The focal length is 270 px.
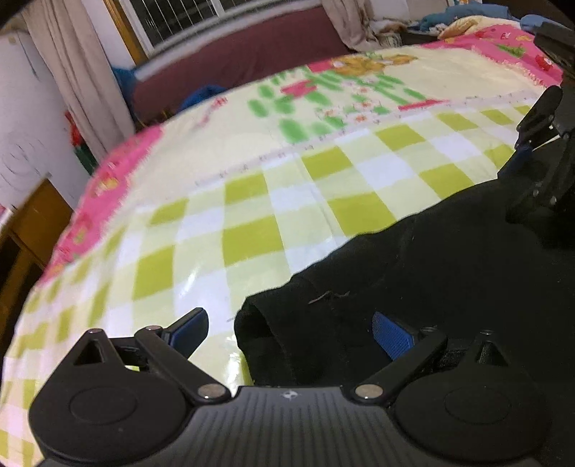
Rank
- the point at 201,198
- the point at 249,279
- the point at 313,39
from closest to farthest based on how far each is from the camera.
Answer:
the point at 249,279
the point at 201,198
the point at 313,39

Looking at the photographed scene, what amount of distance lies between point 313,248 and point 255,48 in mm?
1851

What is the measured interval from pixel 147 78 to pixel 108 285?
198.4 cm

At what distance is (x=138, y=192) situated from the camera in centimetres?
48.3

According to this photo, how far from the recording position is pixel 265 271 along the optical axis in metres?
0.225

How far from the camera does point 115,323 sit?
23.6 cm

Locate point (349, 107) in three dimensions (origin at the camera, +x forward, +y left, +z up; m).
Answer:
(0.434, -0.108, 0.262)

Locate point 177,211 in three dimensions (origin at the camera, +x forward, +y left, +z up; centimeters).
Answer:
(33.3, 14.9, 5.2)

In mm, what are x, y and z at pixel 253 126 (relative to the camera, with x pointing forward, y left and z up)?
(506, 76, 254)

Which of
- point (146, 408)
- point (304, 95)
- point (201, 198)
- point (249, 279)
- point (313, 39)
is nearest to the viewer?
point (146, 408)

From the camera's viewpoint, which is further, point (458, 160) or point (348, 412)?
point (458, 160)

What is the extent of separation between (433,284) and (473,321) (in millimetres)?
38

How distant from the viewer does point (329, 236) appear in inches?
9.44

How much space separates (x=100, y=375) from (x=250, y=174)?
334 mm

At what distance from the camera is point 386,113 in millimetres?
380

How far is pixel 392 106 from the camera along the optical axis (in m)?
0.394

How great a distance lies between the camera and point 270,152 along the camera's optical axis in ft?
1.292

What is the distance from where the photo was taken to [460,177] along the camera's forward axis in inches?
9.72

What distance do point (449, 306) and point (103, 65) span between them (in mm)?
2341

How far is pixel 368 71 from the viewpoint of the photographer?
57.9 centimetres

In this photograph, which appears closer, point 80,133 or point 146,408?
point 146,408

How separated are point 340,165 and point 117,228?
350mm

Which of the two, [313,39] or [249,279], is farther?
[313,39]
